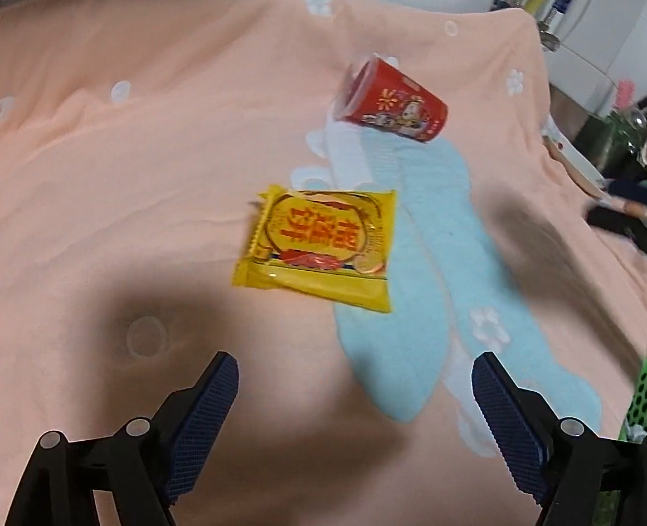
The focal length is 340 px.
1. Give me the depth of point (65, 305). Reply in plain English.
The distance from the camera to point (65, 305) is 0.157 m.
2. depth from camera for point (418, 172)
Reply in plain English.
The distance from the camera to point (418, 172) comes out to 0.337 m.
3. Find the distance between point (485, 464) and the camera. Reply in plain English.
Relative to the camera, point (485, 464) sits at a depth of 0.162 m.
4. Verify: point (572, 155) has smaller depth from the camera than point (427, 379).
nope
5. how far is point (418, 172) from point (595, 214) in real life
Reply in plain English.
Taking depth into account, point (595, 214) and point (418, 172) are 0.189 m apart.
